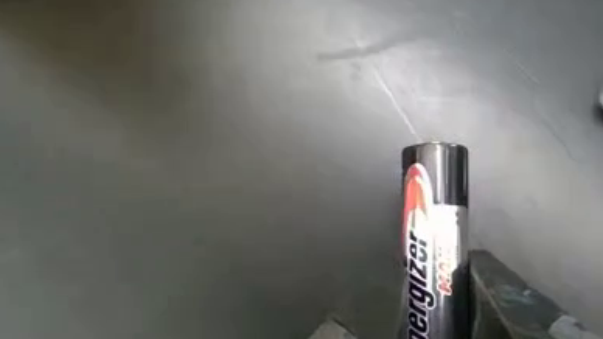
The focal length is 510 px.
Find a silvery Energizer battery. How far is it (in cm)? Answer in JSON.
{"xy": [434, 160], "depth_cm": 9.5}
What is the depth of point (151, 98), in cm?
14.6
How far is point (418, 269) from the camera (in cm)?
9.4
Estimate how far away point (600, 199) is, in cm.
13.9
